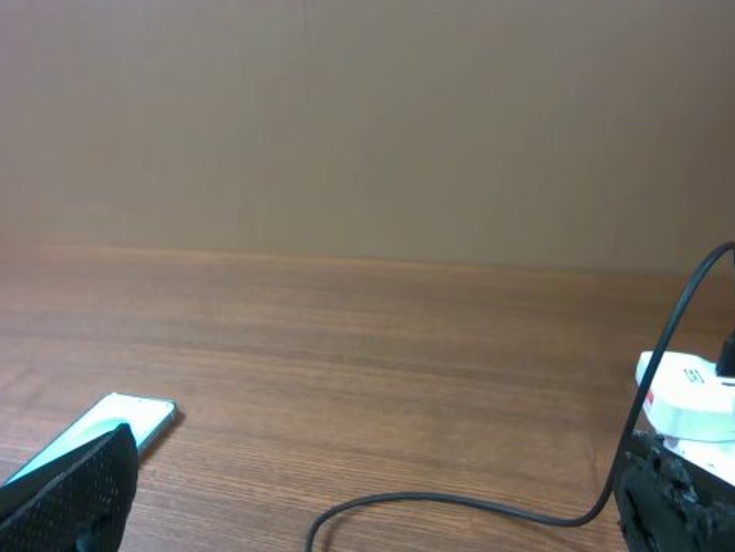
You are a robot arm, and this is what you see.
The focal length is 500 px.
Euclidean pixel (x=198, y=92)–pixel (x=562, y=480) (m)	0.575
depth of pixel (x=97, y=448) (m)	0.083
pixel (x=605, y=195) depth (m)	0.570
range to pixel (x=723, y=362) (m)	0.316
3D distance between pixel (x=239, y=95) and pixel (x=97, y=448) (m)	0.591
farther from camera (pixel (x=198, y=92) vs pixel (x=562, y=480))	pixel (x=198, y=92)
